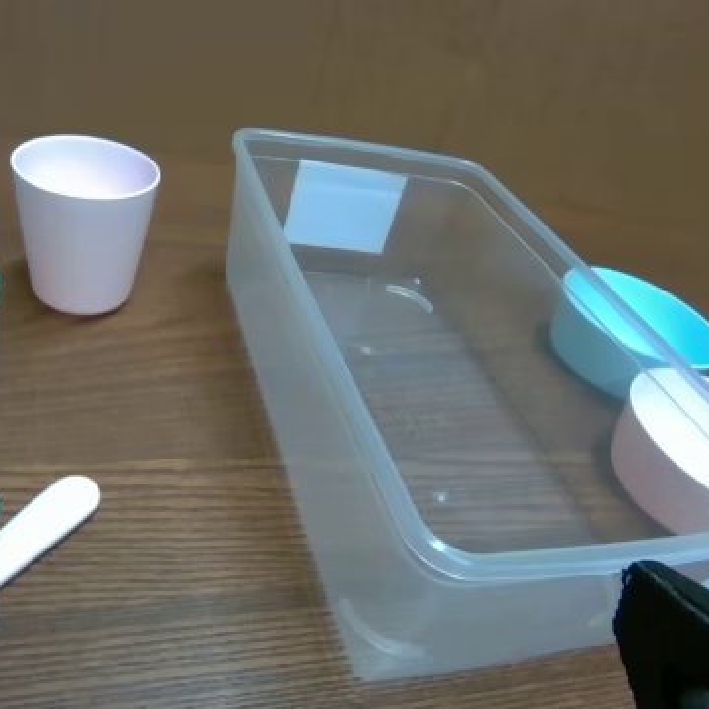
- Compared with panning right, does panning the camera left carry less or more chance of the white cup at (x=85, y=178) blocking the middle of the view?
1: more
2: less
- 1
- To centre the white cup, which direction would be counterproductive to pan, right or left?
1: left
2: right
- 2
